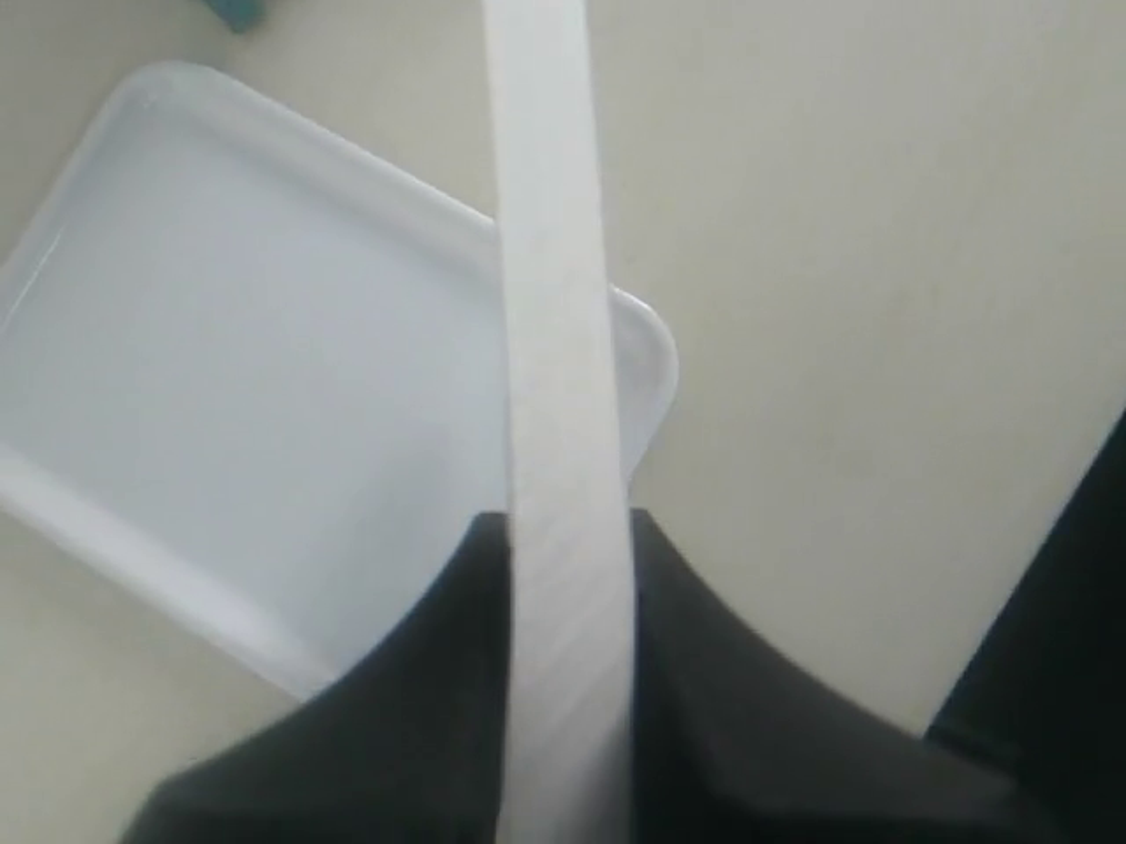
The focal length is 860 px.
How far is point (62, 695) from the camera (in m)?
0.352
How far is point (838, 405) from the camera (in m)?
0.338
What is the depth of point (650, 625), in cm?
8.6
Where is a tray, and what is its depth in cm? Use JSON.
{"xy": [266, 389], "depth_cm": 35.7}
